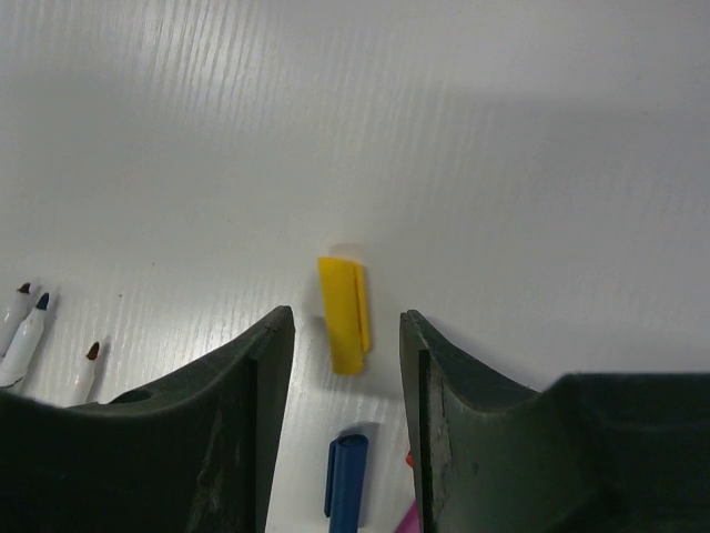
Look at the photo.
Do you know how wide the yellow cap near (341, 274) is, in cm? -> about 1.4 centimetres
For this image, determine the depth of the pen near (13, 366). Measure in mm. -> about 179 millimetres
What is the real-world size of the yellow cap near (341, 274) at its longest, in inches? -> about 1.6 inches
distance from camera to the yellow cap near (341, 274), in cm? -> about 15.0 centimetres
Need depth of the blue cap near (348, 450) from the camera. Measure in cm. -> about 15.6 centimetres
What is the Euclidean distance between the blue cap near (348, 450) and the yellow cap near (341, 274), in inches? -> about 2.5 inches
